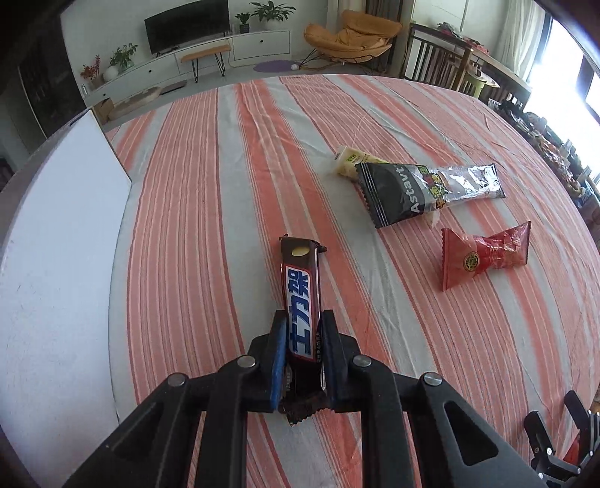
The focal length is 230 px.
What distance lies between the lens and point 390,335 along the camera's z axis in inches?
5.07

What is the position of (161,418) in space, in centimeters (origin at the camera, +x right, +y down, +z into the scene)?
(-4.0, 4.5, 4.4)

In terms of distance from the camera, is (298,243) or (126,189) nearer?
(298,243)

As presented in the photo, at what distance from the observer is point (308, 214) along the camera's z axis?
0.169 meters

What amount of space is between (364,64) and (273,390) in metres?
2.698

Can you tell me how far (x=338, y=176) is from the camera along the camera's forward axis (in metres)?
0.190

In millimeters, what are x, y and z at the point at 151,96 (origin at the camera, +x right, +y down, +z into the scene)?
(-1471, -1563, 1451)

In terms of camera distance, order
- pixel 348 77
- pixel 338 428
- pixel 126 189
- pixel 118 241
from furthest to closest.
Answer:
pixel 348 77 → pixel 126 189 → pixel 118 241 → pixel 338 428

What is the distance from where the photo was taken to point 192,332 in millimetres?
126

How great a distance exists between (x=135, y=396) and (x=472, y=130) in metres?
0.543

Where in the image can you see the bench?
(206, 52)

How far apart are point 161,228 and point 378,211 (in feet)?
0.539

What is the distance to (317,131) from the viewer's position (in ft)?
0.736

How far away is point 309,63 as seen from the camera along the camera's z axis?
5.184 ft

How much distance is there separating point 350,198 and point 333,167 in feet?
0.128

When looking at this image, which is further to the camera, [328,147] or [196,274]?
[328,147]

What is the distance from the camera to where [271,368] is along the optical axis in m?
0.072

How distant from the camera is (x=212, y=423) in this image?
0.045 m

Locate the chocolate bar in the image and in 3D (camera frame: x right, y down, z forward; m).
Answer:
[300, 297], at (-0.001, 0.020, 0.116)
